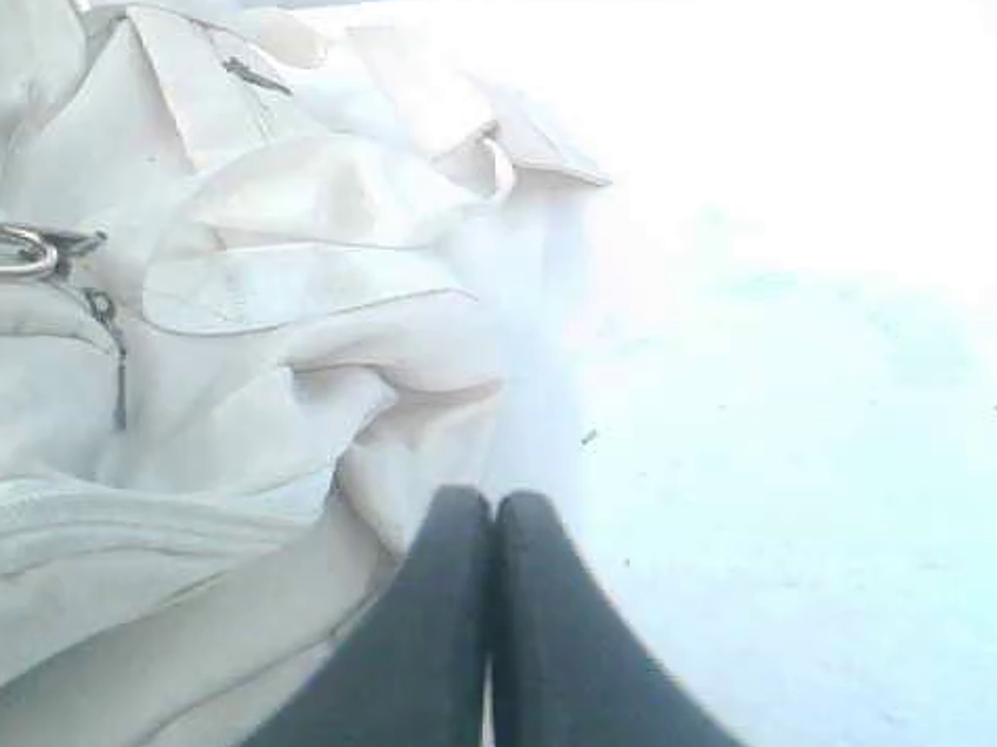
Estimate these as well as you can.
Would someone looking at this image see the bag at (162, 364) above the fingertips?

yes

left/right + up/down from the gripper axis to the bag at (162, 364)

9.0 centimetres left, 4.8 centimetres down

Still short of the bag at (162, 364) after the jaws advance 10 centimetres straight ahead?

yes

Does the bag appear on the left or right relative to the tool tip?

left

